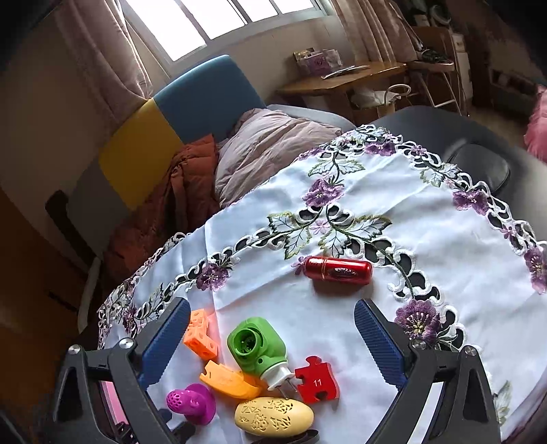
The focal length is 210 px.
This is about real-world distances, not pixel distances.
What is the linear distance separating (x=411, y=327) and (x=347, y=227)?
14.3cm

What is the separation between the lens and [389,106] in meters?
0.676

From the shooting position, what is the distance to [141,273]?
1.327 feet

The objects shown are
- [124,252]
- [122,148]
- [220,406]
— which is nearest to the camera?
[220,406]

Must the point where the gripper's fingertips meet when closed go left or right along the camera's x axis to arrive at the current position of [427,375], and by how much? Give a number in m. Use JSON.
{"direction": "right", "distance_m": 0.051}

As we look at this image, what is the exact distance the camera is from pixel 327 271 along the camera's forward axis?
206 millimetres

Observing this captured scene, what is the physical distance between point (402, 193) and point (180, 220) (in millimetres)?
546

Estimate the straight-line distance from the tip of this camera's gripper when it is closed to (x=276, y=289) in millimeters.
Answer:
116

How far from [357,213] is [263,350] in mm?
196

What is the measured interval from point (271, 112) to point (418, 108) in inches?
16.99

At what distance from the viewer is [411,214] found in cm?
21.4

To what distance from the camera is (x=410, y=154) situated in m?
0.270

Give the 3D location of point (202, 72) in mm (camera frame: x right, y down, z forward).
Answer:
(-287, -681, 626)

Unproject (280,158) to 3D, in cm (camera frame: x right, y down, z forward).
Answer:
(1.9, -18.5, 45.9)

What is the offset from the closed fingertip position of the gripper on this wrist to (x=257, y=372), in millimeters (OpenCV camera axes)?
(-14, 84, 32)

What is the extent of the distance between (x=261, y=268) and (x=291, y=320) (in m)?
0.084

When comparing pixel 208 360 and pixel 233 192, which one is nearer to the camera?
pixel 208 360

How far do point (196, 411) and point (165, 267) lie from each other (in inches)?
11.11

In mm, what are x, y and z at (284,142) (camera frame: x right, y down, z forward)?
(31, -230, 465)

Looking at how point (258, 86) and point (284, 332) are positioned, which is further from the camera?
point (258, 86)

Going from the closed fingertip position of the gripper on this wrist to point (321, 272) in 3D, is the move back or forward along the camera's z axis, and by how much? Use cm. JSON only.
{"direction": "forward", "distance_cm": 8.1}

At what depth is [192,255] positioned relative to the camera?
354 millimetres

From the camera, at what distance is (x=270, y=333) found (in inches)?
7.16

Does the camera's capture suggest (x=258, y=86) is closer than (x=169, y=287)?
No

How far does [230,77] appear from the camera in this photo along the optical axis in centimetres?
66.4

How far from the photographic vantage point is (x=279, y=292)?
23.8 centimetres

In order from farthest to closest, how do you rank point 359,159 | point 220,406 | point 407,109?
point 407,109, point 359,159, point 220,406
